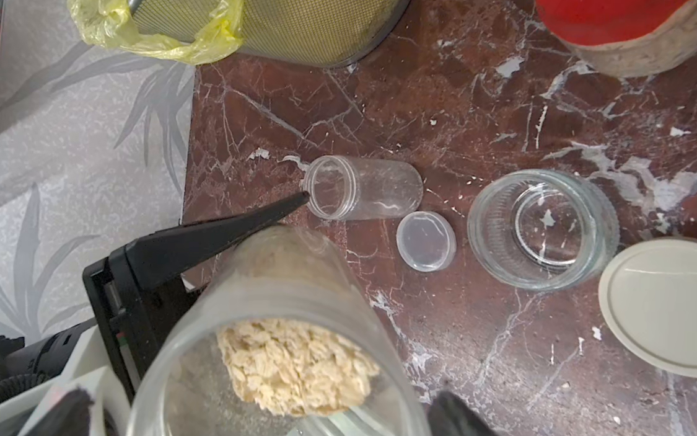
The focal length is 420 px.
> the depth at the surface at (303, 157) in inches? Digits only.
21.6
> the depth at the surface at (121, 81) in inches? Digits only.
27.2
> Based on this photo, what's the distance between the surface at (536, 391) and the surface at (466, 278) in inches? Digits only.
3.7
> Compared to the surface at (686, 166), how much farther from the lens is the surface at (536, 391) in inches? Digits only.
2.6
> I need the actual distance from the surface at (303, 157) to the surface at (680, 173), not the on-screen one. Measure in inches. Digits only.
13.9
